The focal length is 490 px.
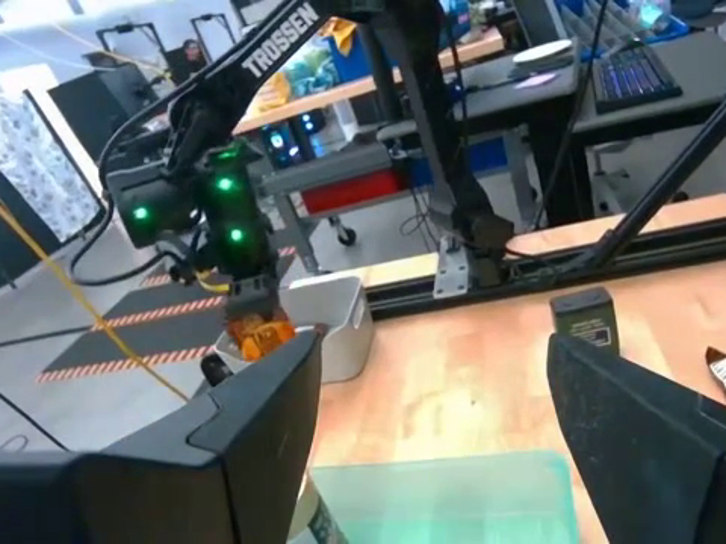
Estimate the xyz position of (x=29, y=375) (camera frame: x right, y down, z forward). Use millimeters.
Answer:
(-2020, 630, 3059)

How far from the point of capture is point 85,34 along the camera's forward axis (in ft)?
14.942

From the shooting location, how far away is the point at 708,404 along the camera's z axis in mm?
69

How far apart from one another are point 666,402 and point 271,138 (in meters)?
2.645

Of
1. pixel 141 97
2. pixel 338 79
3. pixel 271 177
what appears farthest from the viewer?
pixel 141 97

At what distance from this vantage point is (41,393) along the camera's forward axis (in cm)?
278.5

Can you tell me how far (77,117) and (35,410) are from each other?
262.1 centimetres

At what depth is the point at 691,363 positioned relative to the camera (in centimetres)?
46.9

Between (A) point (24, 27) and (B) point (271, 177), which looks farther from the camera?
(A) point (24, 27)

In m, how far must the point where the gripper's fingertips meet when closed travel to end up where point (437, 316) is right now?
0.591

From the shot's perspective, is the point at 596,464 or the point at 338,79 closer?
the point at 596,464

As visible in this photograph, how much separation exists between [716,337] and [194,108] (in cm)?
57.2

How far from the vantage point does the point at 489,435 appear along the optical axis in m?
0.482

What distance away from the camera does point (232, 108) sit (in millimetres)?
488

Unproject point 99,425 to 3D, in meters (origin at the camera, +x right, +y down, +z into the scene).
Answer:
(-1.216, 0.710, 2.313)

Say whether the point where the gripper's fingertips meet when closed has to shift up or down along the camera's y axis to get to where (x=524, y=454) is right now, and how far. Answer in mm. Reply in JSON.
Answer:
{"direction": "down", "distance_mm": 124}

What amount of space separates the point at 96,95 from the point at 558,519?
462.2cm

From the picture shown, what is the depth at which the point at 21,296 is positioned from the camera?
4550 millimetres

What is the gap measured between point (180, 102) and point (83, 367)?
9.539 feet

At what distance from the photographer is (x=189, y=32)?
4588 mm

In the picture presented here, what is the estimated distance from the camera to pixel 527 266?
699 millimetres

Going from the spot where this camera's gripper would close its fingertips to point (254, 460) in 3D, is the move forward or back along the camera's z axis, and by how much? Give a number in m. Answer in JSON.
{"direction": "back", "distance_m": 0.040}

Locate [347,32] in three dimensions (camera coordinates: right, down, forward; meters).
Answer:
(-0.061, -0.968, 1.986)

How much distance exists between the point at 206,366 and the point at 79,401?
7.394 feet

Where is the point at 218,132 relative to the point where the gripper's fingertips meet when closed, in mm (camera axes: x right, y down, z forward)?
(-156, -157, 378)

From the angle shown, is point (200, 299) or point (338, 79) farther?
point (200, 299)

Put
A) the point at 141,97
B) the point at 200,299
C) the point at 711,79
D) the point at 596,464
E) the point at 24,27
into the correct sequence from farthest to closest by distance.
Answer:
the point at 24,27 > the point at 141,97 > the point at 200,299 > the point at 711,79 > the point at 596,464
